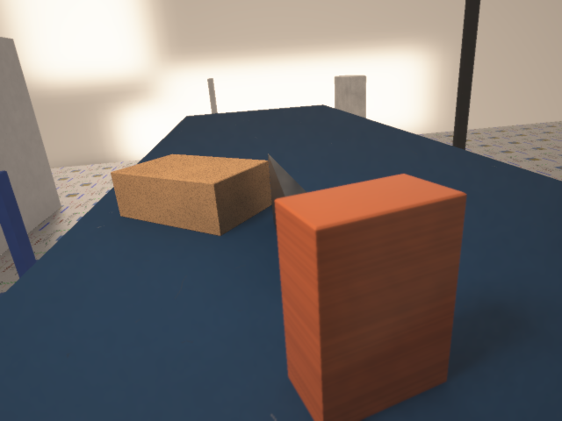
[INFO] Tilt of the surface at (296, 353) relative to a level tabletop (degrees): 90
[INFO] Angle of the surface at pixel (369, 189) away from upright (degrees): 90
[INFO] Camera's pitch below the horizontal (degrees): 20
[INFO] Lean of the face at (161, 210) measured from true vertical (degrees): 0
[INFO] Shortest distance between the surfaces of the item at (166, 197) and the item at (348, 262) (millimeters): 191
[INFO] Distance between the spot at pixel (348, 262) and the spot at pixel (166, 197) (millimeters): 286
